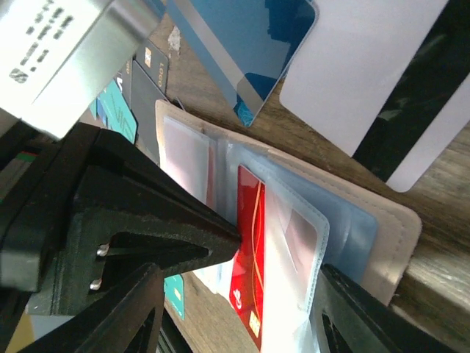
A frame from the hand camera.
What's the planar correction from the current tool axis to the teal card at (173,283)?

Aiming the tool tip at the teal card at (173,283) without moving forward requires 2.2 in to the left and 4.8 in down.

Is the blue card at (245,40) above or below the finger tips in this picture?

In the picture, the blue card at (245,40) is above the finger tips.

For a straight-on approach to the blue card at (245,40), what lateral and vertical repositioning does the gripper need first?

Lining up the fingers on the blue card at (245,40) means moving them 0.1 in to the right and 2.8 in up.

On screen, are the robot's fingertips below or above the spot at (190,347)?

In the picture, the robot's fingertips are above the spot at (190,347).

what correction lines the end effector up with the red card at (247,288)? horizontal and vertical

Centering the claw on the red card at (247,288) means moving it 0.2 in to the right and 1.5 in down.

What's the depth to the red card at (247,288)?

The scene depth at the red card at (247,288) is 5.5 in.

